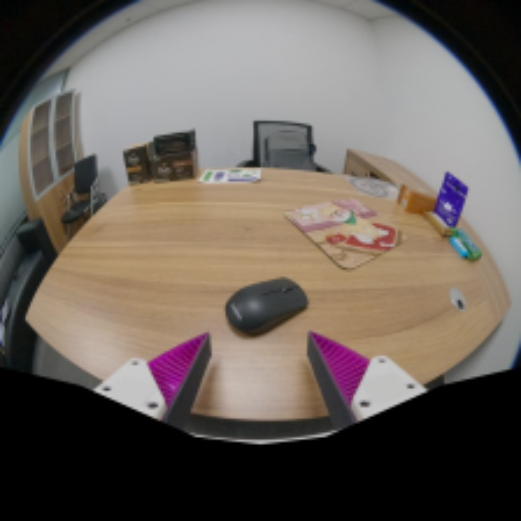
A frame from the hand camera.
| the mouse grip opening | 5.7 cm |
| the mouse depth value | 22.9 cm |
